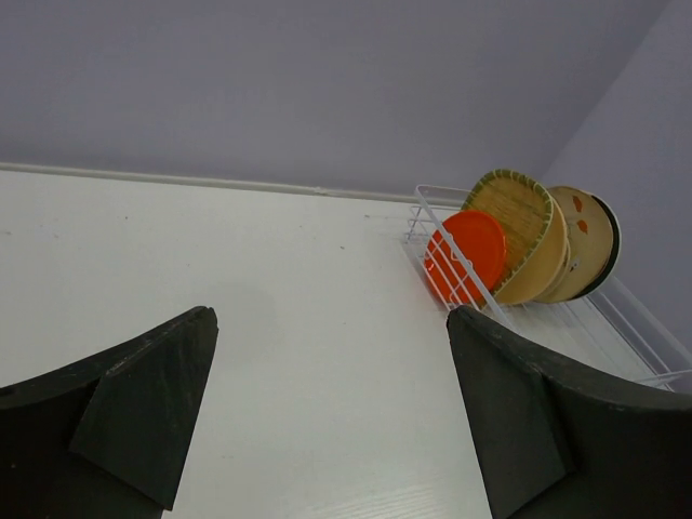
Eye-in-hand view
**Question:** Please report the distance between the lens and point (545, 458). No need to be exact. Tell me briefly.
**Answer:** Looking through the camera, point (545, 458) is about 8 cm away.

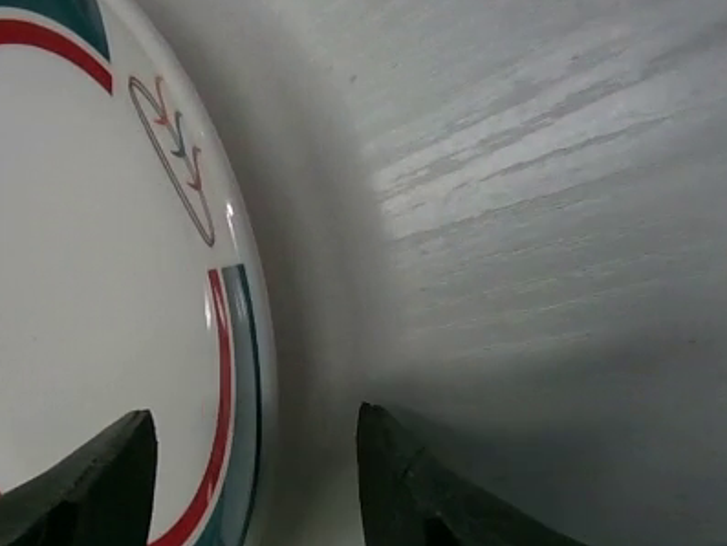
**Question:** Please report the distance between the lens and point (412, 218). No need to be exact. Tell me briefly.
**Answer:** Looking through the camera, point (412, 218) is about 14 cm away.

